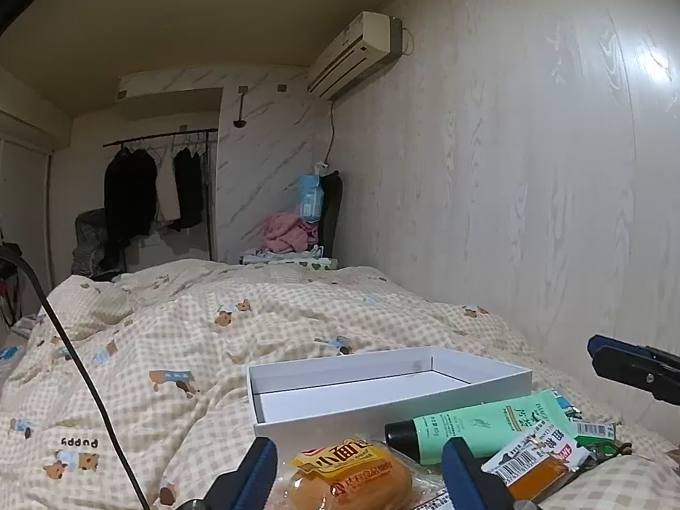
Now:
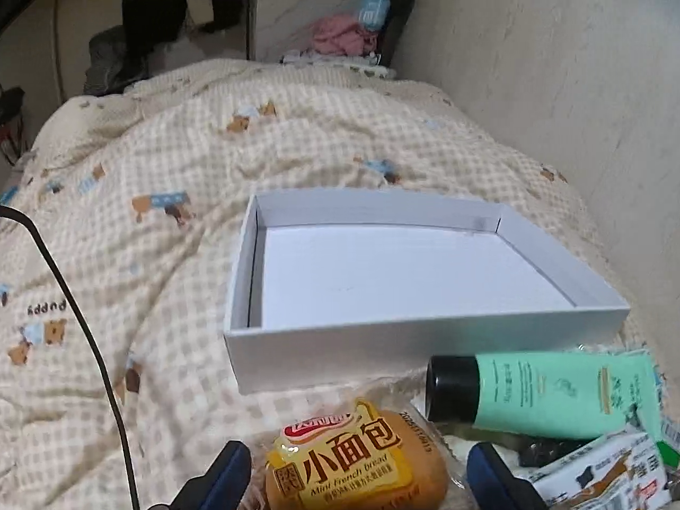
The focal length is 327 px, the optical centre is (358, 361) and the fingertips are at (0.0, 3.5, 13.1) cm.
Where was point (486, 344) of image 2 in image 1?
[420, 412]
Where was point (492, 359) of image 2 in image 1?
[423, 417]
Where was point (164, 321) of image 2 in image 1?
[192, 453]
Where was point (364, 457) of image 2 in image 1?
[354, 453]
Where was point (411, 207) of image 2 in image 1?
[364, 363]
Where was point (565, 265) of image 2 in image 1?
[481, 368]
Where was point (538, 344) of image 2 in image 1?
[456, 405]
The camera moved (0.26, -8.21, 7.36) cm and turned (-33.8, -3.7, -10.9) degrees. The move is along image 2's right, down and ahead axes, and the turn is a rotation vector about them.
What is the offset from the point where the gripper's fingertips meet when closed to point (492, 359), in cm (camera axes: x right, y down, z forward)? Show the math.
Same point in image 1: (423, 417)
Lens distortion: small
With the camera's turn undone = (423, 417) rotated by (33.8, 3.7, 10.9) degrees = (458, 231)
Disparity in y = 231 - 359 = -128 px
Pixels from centre = 231 - 361 = -130 px
Depth = (focal length × move down - pixels from centre × move ahead) / disparity = (327 × (-8.21) - (-130) × 7.36) / (-128) = (-2684.67 - (-956.8)) / (-128) = -1727.87 / (-128) = 13.5 cm
Right of the camera ≈ 5.8 cm
Down from the camera ≈ -0.1 cm
Offset = (right, down, depth) - fingertips = (5.8, -0.1, 13.5) - (0.0, 3.5, 13.1) = (5.8, -3.6, 0.4) cm
Between the fingers? no
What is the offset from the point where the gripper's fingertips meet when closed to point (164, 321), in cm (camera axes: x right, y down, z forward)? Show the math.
Same point in image 1: (192, 453)
Lens distortion: too large to triangulate
Estimated depth ≈ 21.1 cm
Right of the camera ≈ -14.4 cm
Down from the camera ≈ -3.0 cm
Offset = (right, down, depth) - fingertips = (-14.4, -3.0, 21.1) - (0.0, 3.5, 13.1) = (-14.4, -6.5, 8.0) cm
Between the fingers? no
